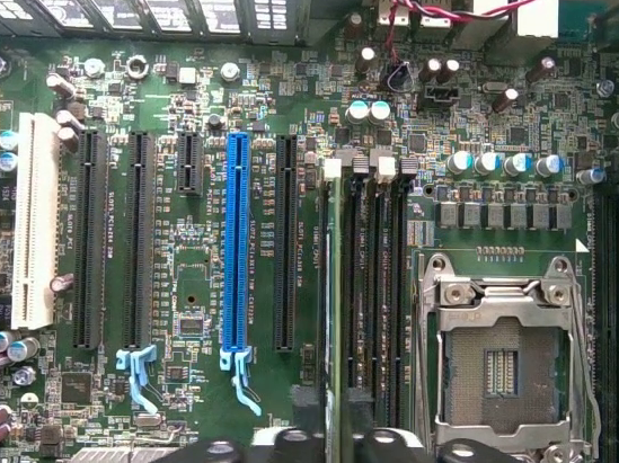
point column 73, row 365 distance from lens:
19 cm
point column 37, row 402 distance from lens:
18 cm
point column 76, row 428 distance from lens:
18 cm
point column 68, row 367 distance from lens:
19 cm
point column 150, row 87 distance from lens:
19 cm
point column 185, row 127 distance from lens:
19 cm
